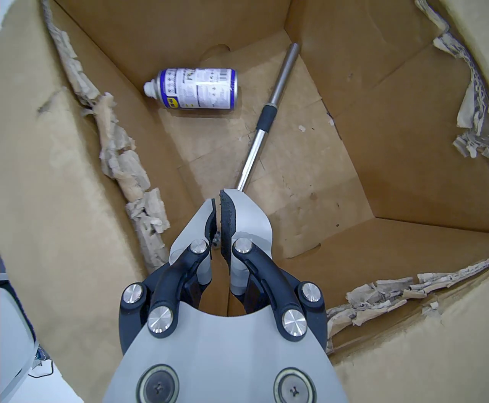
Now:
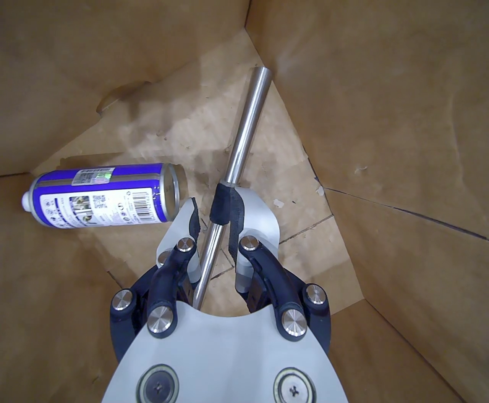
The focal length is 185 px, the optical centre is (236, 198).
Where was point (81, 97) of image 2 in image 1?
[199, 43]
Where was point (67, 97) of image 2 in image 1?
[195, 38]
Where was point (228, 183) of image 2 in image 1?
[267, 105]
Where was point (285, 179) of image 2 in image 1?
[305, 113]
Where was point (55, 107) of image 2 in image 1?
[188, 42]
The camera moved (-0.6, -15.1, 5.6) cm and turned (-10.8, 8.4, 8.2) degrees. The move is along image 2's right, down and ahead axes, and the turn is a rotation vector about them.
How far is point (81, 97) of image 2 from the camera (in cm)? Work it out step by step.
In image 1: (199, 43)
Lens distortion: too large to triangulate
Depth ≈ 10.7 cm
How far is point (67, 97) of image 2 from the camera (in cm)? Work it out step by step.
In image 1: (195, 38)
Lens distortion: too large to triangulate
Depth ≈ 9.8 cm
